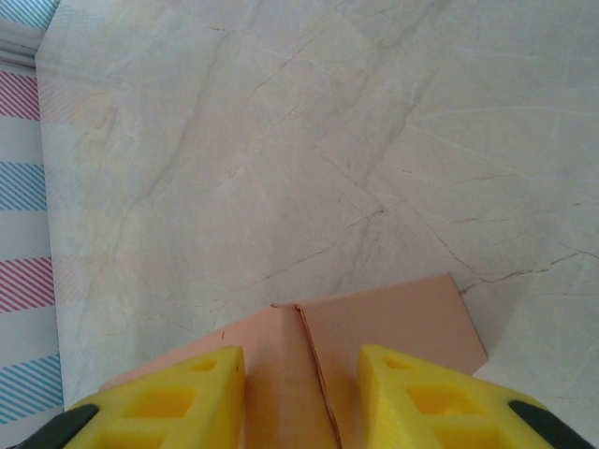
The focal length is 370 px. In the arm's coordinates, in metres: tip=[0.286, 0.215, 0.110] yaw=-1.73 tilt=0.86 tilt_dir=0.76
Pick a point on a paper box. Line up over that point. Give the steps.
Paper box: at (374, 327)
Spot straight below the gripper: (300, 364)
Gap right in the picture ≈ 0.003 m
Gap up in the picture ≈ 0.004 m
Picture right, in the arm's axes = (cos(yaw), sin(yaw)) = (cos(-1.73), sin(-1.73)) = (-0.159, -0.987)
Picture up, in the arm's axes = (-sin(yaw), cos(yaw)) = (0.987, -0.159)
Move = gap right · picture right + gap up · picture up = 0.003 · (-0.159, -0.987) + 0.004 · (0.987, -0.159) = (0.003, -0.004) m
Goal = tip + move = (0.286, 0.215) + (0.003, -0.004) = (0.289, 0.211) m
Length of the move = √(0.003² + (-0.004)²) = 0.005 m
Lined up before the move (within 0.02 m)? 0.005 < 0.02, so yes
